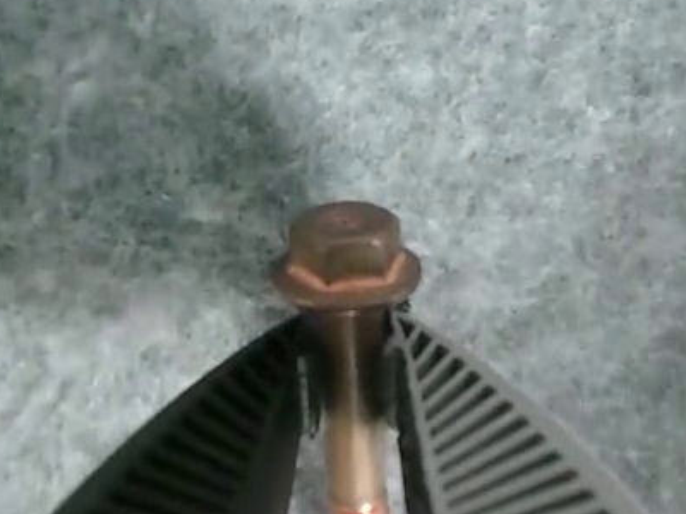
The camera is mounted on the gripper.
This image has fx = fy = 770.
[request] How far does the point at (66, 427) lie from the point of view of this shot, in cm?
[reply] 14.0 cm
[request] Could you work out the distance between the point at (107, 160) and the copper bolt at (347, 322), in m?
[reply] 0.051 m
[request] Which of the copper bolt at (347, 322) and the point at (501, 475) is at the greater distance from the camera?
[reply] the copper bolt at (347, 322)
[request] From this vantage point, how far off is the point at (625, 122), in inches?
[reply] 5.4 in
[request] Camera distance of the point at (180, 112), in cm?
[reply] 13.2 cm
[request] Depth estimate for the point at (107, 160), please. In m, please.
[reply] 0.132 m
